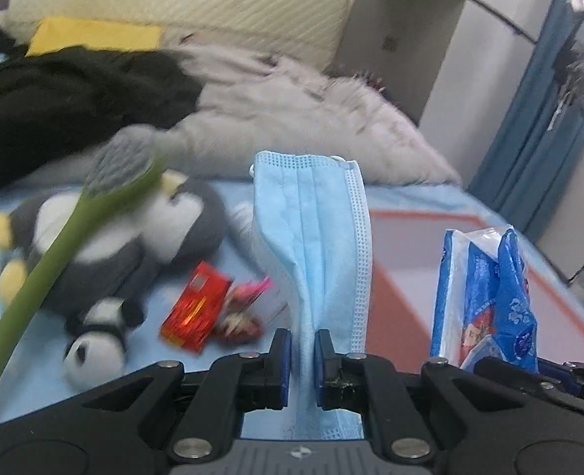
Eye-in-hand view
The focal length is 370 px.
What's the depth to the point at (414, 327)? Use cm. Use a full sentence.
The distance from the camera to the point at (414, 327) is 34.6 centimetres.

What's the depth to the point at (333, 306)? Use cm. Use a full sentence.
The distance from the camera to the point at (333, 306) is 16.4 centimetres.

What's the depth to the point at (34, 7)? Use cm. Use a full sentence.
The distance from the camera to the point at (34, 7) is 119.4 centimetres.

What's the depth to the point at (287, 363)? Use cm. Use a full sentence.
The distance from the camera to the point at (287, 363) is 11.1 centimetres.

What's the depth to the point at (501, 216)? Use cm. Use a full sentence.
The distance from the camera to the point at (501, 216) is 217.0 centimetres.

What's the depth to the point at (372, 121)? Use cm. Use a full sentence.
The distance from the camera to the point at (372, 121) is 114.4 centimetres.

